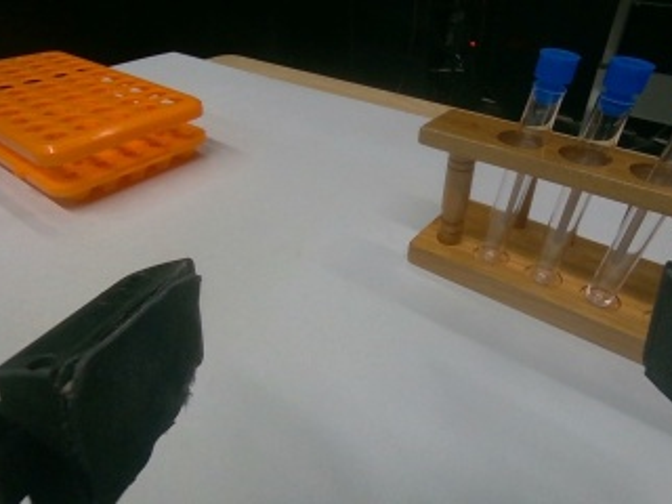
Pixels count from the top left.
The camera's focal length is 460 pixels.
The estimated depth of the spot at (173, 112) from the camera is 35.5 cm.
Relative to the camera, the tubes at (626, 248) sits at a depth of 19.4 cm.
The distance from the tubes at (626, 248) to the spot at (156, 370) is 20.0 cm.
The spot at (649, 110) has a depth from the camera of 141.5 cm.
From the viewpoint, the spot at (326, 99) is farther than the spot at (643, 196) by approximately 33.7 cm.
Given the spot at (156, 370) and the spot at (349, 322), the farther one from the lens is the spot at (349, 322).
Relative to the camera, the spot at (488, 376) sits at a depth of 20.4 cm.
